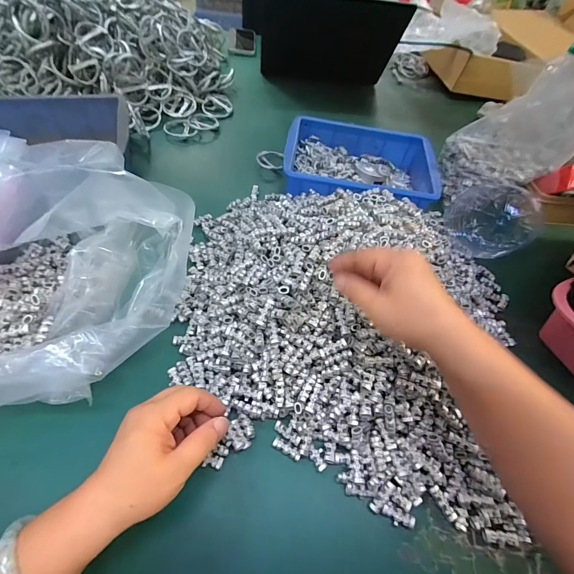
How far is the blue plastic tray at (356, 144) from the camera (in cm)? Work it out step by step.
Edges: (283, 154), (439, 171)
Real span ~ 26.9 cm
Apparent span = sqrt((439 - 283)**2 + (171 - 154)**2) = 157 px
Focal length ~ 330 px
Depth = focal length * real span / apparent span = 330 * 26.9 / 157 = 56.5 cm
